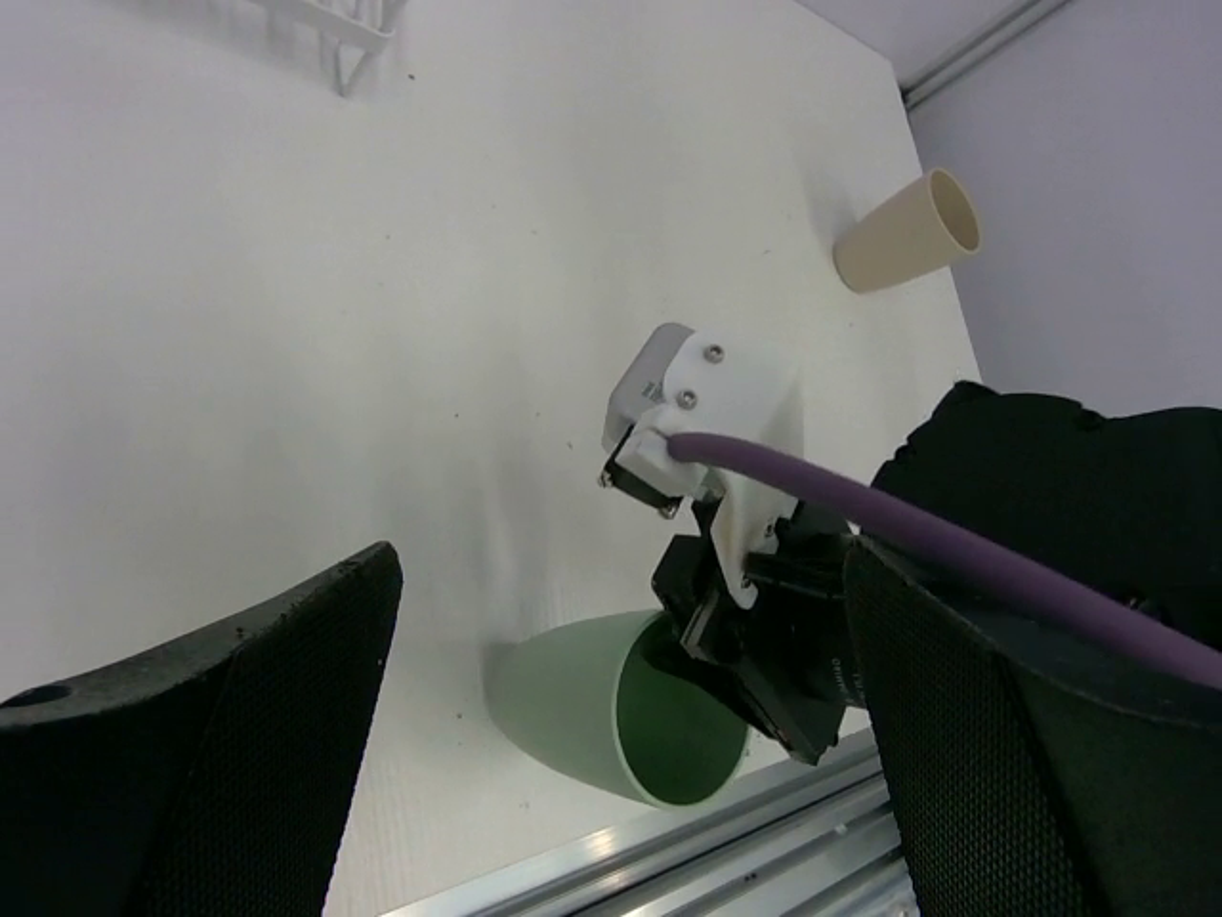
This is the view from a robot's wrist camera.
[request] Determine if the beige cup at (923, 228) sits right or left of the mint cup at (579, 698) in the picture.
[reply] right
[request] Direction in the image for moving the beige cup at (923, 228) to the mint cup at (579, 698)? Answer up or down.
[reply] down
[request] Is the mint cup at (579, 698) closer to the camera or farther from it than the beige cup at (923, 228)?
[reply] closer
